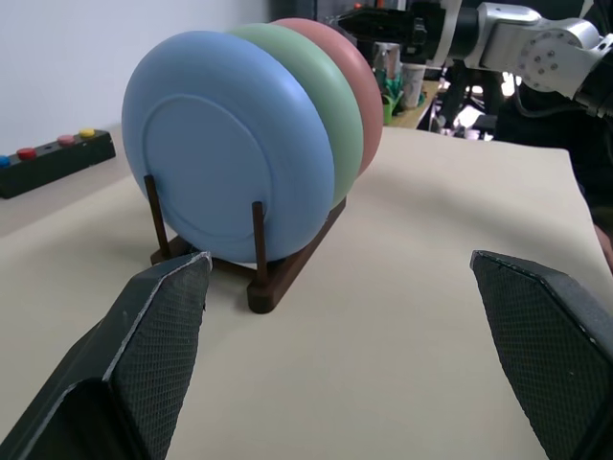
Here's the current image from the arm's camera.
In image terms, the vertical direction the rack at pixel 273,277 must move to reach the blue plate at pixel 226,131 is up.
Horizontally in the image, the pink plate at pixel 337,47 is, relative to the blue plate at pixel 226,131, to the right.
The answer for where the rack at pixel 273,277 is vertically in the image relative to the pink plate at pixel 337,47 is down.
In image terms, the vertical direction the rack at pixel 273,277 must move to reach the green plate at pixel 299,55 is up.
